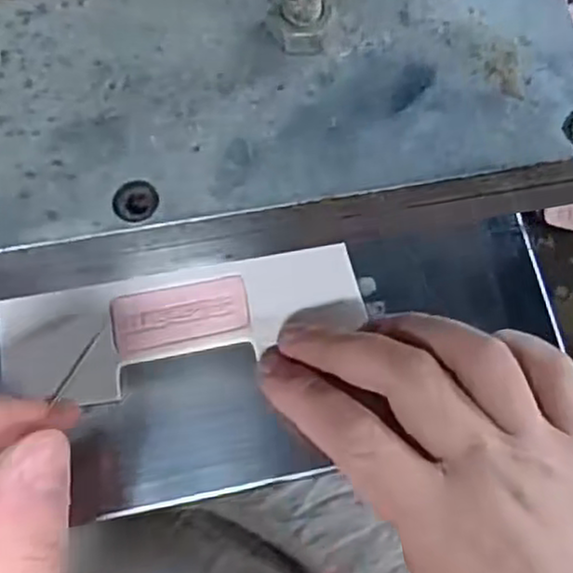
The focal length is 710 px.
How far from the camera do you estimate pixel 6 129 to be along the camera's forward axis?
0.678 feet

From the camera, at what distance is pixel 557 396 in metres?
0.241

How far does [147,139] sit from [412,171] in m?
0.075

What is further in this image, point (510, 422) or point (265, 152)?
point (510, 422)

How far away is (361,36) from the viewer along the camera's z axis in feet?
0.689

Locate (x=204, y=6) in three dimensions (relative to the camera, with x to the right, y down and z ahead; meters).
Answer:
(-0.025, -0.086, 0.215)

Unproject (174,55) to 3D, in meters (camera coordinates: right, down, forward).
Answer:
(-0.033, -0.069, 0.212)

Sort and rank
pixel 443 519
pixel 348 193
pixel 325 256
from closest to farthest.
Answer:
pixel 348 193 < pixel 443 519 < pixel 325 256

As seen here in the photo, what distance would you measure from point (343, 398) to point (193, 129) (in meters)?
0.103

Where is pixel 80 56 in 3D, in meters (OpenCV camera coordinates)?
(-0.060, -0.068, 0.213)

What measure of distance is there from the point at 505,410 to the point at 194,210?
123 mm

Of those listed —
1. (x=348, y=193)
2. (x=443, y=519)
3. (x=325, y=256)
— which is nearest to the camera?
(x=348, y=193)

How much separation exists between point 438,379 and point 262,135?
99 millimetres

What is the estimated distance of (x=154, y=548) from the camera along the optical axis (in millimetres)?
380

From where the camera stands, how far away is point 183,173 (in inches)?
7.82

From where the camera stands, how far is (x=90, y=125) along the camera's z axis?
20.5 centimetres

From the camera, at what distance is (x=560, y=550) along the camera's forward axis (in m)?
0.226

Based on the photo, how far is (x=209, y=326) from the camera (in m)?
0.284

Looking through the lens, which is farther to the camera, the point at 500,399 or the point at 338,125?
the point at 500,399

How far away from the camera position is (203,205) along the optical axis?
0.195 meters

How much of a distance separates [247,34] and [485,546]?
174 millimetres

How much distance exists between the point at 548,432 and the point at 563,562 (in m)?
0.040

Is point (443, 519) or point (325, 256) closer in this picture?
point (443, 519)
